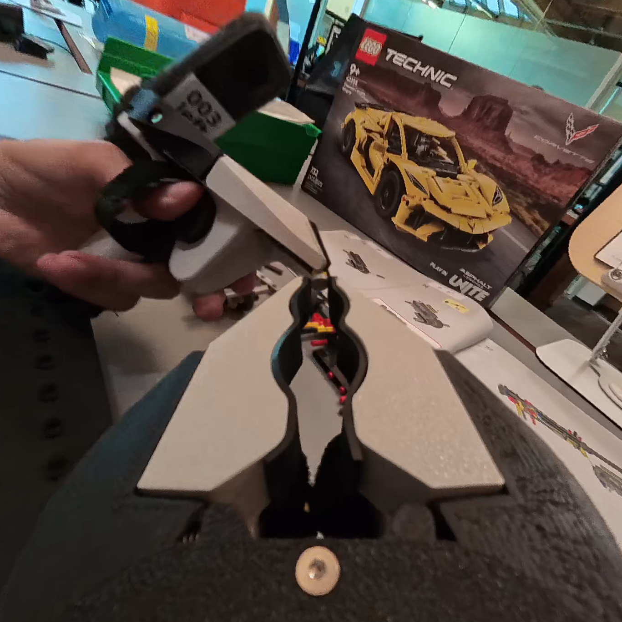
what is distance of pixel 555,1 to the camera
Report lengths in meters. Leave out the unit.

3.708

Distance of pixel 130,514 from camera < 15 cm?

yes

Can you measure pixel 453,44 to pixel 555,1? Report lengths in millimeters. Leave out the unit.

1009

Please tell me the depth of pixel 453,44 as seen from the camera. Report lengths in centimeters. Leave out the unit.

427.7

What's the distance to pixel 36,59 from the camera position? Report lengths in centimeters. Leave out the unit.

69.4

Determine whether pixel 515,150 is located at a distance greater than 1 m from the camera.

no

